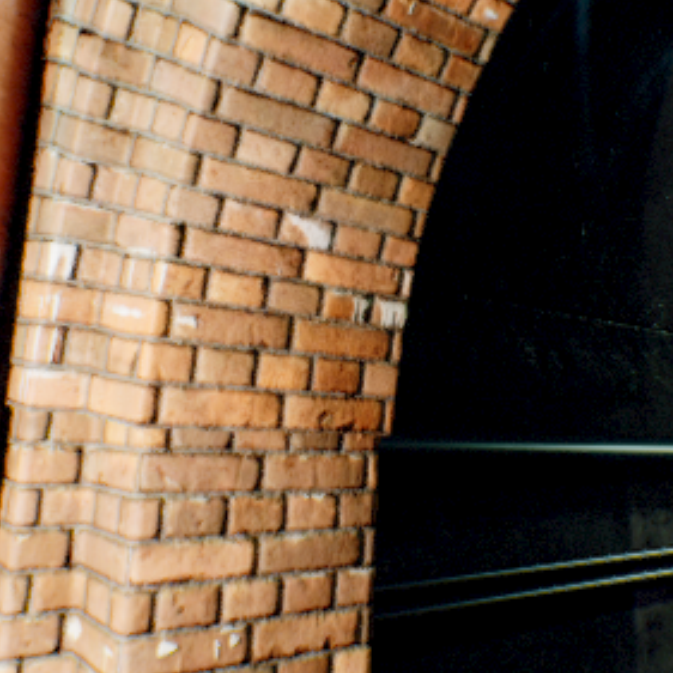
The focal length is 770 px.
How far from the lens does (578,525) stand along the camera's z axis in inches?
140

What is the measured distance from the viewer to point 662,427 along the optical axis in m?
3.96

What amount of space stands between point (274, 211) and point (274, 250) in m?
0.09

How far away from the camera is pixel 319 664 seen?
75.9 inches

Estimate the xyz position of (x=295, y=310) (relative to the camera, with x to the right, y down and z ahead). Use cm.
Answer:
(-9, -7, 187)

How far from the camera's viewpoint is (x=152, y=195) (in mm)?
1733

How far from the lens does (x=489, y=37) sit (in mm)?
1852

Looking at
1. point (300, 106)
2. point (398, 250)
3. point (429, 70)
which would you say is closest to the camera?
point (300, 106)

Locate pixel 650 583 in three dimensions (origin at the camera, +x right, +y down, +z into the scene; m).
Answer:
(1.49, 1.14, 3.66)

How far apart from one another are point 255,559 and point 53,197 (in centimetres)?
98

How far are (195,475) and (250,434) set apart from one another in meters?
0.16

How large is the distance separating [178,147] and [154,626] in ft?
3.34

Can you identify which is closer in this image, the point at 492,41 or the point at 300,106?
the point at 300,106

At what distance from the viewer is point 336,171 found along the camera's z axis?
1836 millimetres

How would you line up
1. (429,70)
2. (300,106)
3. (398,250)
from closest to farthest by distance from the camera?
(300,106) < (429,70) < (398,250)

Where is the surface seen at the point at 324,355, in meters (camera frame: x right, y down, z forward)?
(-0.03, 0.04, 1.93)

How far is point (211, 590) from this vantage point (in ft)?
5.84

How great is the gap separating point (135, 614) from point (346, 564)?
1.77 feet

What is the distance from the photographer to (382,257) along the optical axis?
1987 millimetres

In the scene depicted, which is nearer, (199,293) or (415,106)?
(199,293)

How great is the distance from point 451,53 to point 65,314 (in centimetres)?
113

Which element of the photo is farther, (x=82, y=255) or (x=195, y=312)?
(x=82, y=255)

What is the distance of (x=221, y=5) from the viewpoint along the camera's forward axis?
1.56 m
